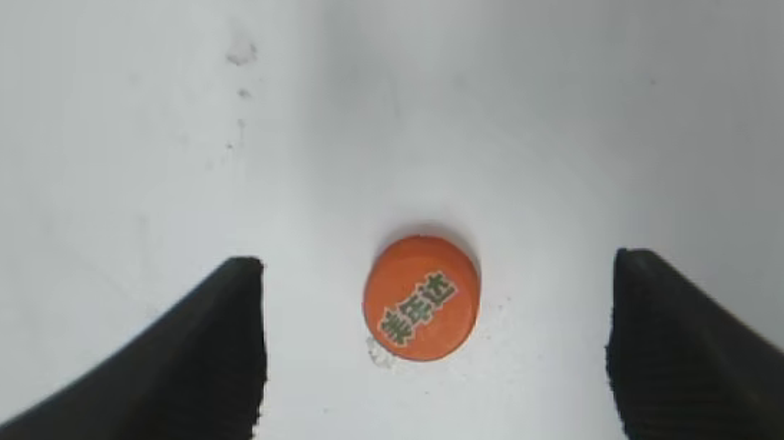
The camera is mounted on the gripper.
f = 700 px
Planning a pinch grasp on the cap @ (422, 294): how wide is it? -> 2.8cm
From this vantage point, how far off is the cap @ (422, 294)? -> 17.0cm
